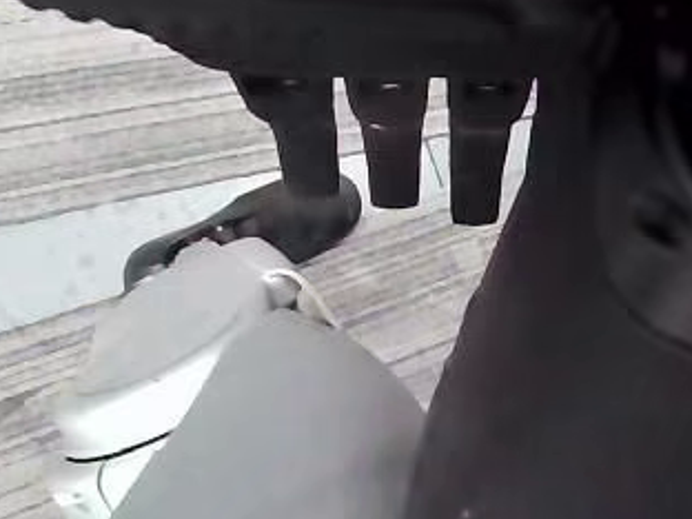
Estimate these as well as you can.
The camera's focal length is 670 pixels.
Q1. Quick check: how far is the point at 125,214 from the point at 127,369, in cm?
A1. 33.2 centimetres

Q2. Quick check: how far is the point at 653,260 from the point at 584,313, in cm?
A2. 1.2 centimetres

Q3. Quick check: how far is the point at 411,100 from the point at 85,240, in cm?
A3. 49.8 centimetres

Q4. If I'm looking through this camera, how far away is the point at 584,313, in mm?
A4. 70 millimetres

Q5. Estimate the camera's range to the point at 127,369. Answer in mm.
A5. 281 millimetres

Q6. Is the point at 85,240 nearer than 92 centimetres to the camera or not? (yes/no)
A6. yes

